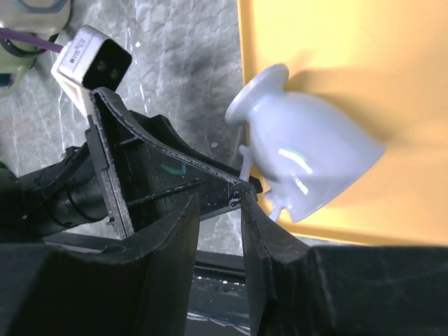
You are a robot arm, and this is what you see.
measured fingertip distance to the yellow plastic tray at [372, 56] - 16.5 centimeters
